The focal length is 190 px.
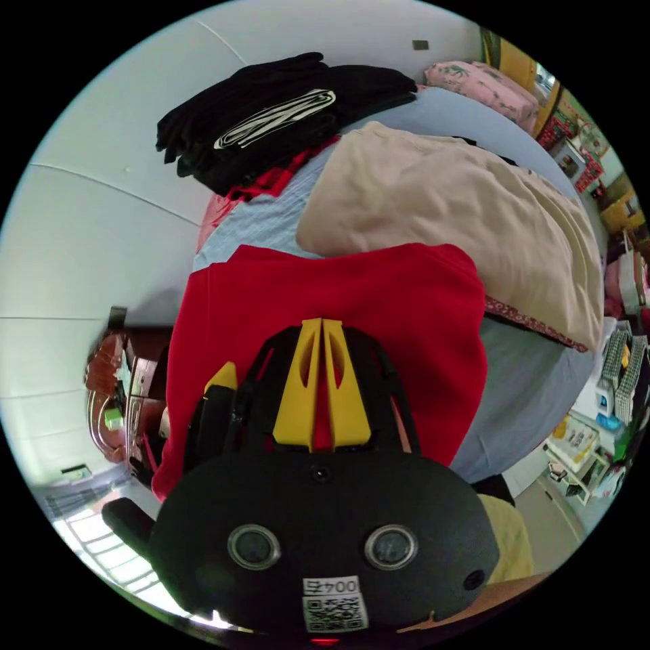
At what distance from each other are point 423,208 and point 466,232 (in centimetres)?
6.0

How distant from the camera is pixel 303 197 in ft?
1.19

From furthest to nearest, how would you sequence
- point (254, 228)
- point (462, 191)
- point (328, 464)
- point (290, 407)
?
point (254, 228) > point (462, 191) > point (290, 407) > point (328, 464)

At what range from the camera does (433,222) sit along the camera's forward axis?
0.18m

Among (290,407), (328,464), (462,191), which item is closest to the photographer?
(328,464)

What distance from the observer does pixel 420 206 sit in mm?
184

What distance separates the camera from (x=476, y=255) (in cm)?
16.7

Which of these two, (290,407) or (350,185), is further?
(350,185)

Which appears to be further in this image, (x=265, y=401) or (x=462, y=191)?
(x=462, y=191)

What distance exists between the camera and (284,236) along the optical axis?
36.9cm

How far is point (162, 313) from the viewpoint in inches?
29.88

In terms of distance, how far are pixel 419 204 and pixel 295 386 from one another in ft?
0.80

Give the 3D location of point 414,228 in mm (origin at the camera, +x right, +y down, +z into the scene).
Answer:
(103, -119, 191)

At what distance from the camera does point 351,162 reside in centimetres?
20.7

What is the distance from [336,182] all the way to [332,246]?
3.86 inches

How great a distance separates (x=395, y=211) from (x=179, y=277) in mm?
920

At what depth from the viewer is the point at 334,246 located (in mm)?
223

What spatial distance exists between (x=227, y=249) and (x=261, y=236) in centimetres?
11.4

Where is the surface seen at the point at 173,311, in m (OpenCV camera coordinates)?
(-0.833, -0.091, 0.801)

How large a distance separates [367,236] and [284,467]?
0.752 feet

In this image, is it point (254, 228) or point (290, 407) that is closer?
point (290, 407)

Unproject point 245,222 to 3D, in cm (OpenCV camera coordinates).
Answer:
(-21.6, -27.4, 41.3)

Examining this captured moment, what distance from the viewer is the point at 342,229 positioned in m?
0.21
